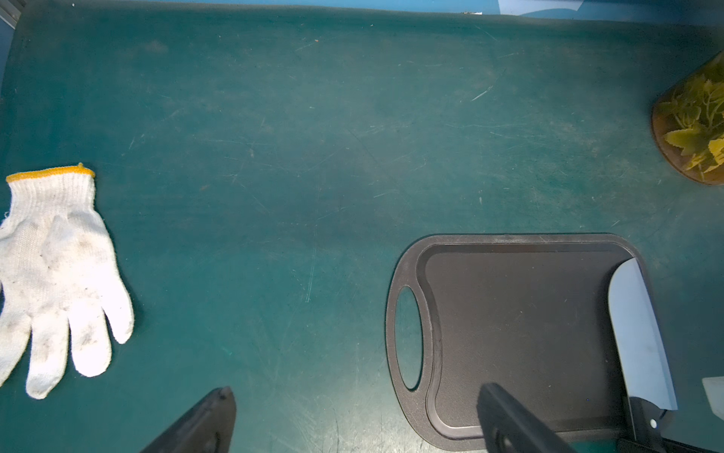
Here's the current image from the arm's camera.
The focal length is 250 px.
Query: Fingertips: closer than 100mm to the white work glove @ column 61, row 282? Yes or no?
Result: No
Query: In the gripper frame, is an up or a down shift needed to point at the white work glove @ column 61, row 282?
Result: down
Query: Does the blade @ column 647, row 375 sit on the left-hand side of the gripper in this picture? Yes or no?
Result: No
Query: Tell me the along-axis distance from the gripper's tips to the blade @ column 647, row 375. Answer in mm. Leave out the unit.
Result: 120
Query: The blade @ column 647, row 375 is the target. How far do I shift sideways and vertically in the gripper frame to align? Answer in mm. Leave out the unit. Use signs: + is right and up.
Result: (314, -158)
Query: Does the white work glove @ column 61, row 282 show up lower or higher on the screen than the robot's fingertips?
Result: Higher
